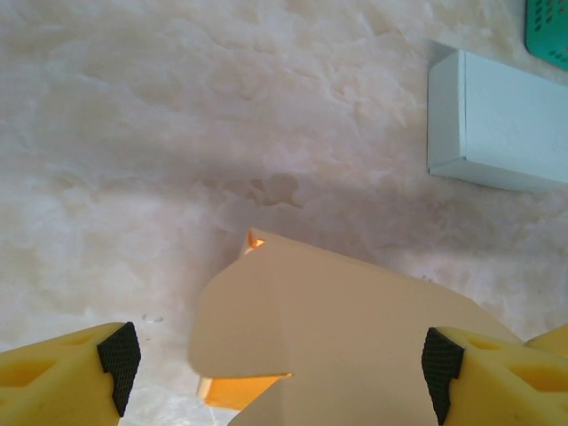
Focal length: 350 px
What's the depth to the spot at [541, 210]?
A: 178 mm
B: 39 mm
C: 83 mm
D: 380 mm
D

What's the depth to the spot at [545, 163]?
A: 150 mm
B: 326 mm
B

What's the depth to the spot at [343, 162]?
A: 300 mm
B: 501 mm
A

What's the depth to the spot at [182, 50]?
A: 577 mm
B: 1267 mm
C: 2781 mm
D: 263 mm
D

What's the depth to the spot at [425, 136]?
A: 563 mm
B: 118 mm
C: 199 mm
D: 334 mm
D

What's the depth to the spot at [102, 314]?
A: 73 mm
B: 41 mm
C: 129 mm
D: 226 mm
D

